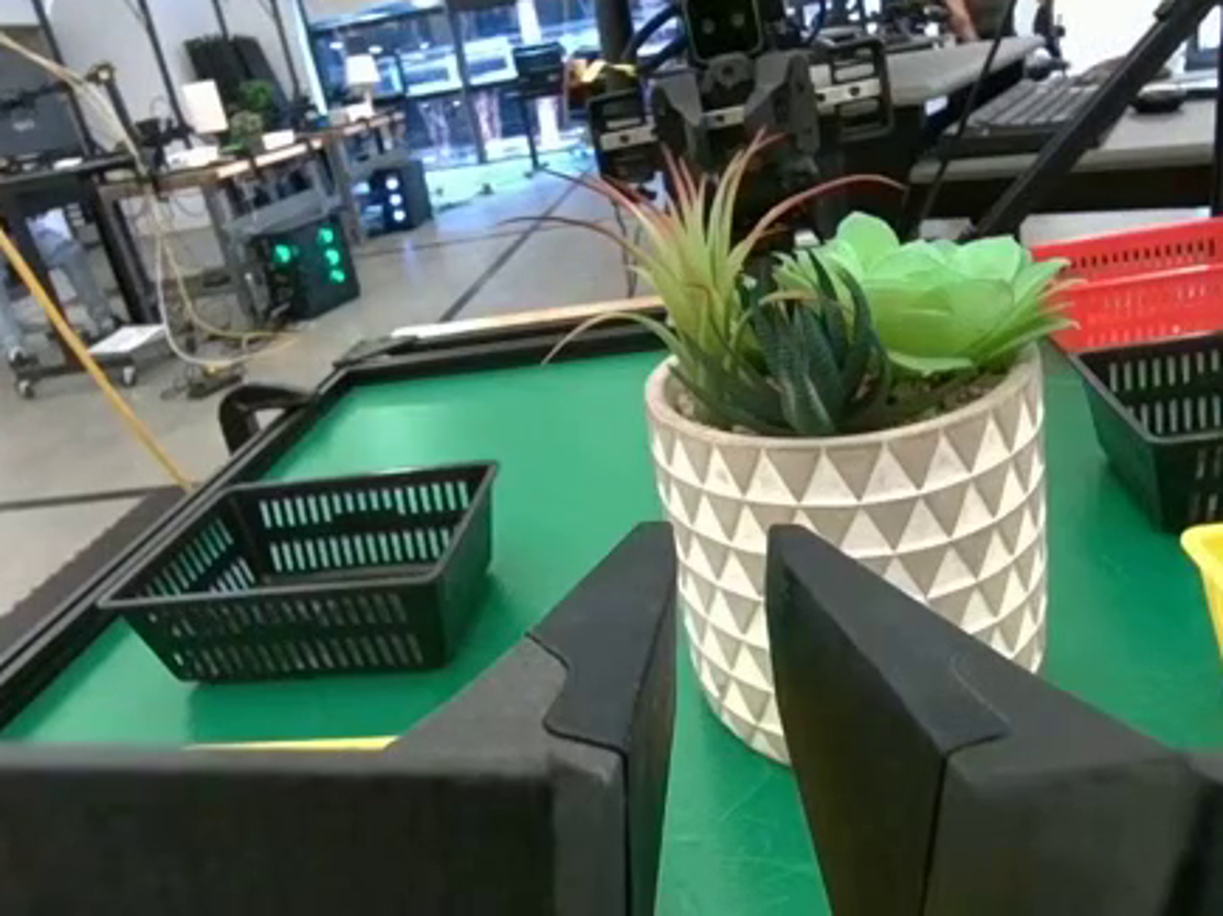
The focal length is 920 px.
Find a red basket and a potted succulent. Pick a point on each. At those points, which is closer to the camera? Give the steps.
Red basket: pixel (1199, 277), depth ≈ 54.7 cm
Potted succulent: pixel (841, 393), depth ≈ 26.3 cm
Compare the depths: 26.3 < 54.7
Answer: potted succulent
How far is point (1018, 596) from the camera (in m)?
0.29
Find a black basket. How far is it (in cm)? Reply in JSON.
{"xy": [297, 548], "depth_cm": 48.3}
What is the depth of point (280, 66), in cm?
508.3
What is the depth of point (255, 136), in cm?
489.4
